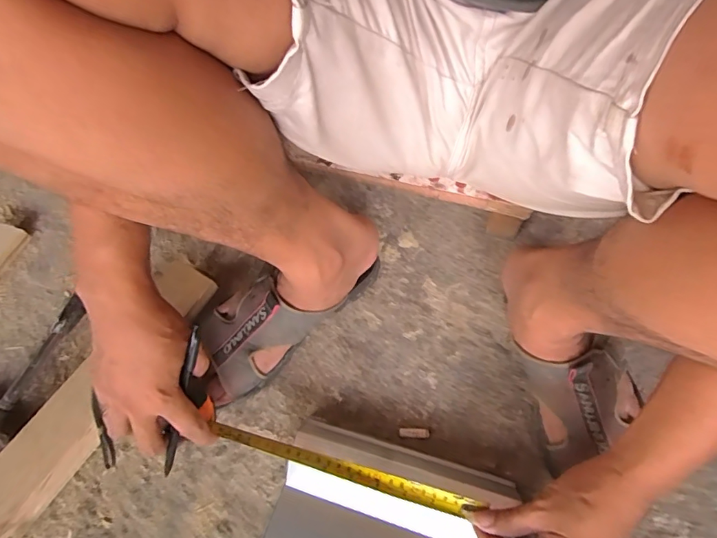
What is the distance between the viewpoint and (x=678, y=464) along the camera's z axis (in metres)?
0.32

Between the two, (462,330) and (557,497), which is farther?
(462,330)

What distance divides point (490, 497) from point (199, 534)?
11.01 inches

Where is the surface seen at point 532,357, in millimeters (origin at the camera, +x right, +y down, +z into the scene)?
(166, 84, 439)

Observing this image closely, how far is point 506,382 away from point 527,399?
0.086ft

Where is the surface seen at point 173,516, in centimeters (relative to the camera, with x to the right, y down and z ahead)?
(-18.1, 24.2, 45.3)

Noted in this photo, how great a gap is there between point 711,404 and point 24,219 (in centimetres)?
78.8

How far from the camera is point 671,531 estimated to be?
0.43 metres

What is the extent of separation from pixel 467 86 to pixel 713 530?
1.498 ft

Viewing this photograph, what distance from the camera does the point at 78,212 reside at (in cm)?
34.8

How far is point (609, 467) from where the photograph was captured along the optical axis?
353 millimetres

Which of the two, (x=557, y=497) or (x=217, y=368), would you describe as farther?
(x=217, y=368)

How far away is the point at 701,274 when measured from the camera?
151mm

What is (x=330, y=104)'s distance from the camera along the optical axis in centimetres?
25.3

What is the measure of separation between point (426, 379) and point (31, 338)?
47.2cm

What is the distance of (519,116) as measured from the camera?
27.5 centimetres

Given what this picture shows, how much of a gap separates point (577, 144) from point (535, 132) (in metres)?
0.05

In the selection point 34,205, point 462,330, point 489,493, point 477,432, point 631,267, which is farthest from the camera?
point 34,205

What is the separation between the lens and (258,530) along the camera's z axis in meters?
0.44

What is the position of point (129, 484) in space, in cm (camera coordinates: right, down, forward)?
(-23.3, 21.9, 46.9)

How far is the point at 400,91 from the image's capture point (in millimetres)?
294

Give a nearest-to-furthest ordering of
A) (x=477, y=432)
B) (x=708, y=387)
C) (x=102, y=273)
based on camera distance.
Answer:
(x=708, y=387)
(x=102, y=273)
(x=477, y=432)

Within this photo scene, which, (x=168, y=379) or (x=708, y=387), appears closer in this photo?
(x=708, y=387)
